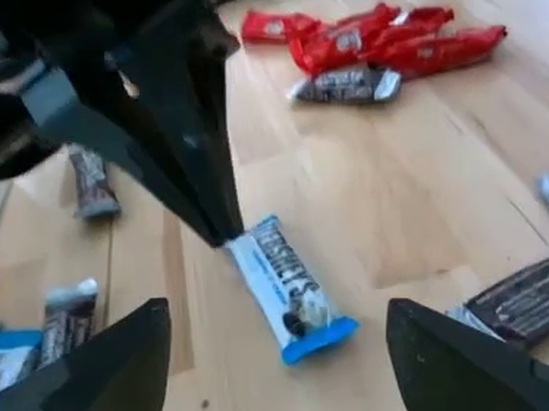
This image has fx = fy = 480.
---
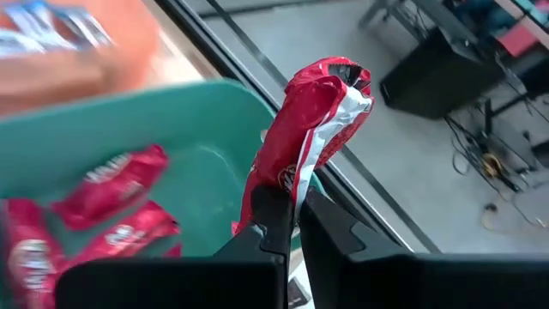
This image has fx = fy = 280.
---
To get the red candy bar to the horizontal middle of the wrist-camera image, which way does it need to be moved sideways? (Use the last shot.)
right

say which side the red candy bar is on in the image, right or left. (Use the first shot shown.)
right

